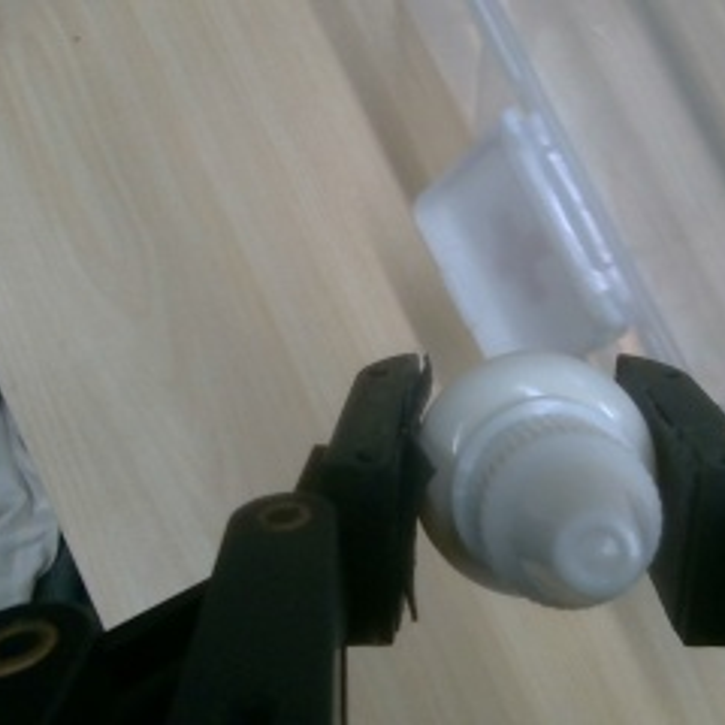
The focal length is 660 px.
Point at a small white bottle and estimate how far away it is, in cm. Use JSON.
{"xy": [542, 502], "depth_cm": 7.2}
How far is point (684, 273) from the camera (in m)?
0.265
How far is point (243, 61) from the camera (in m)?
0.262
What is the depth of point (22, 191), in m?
0.258
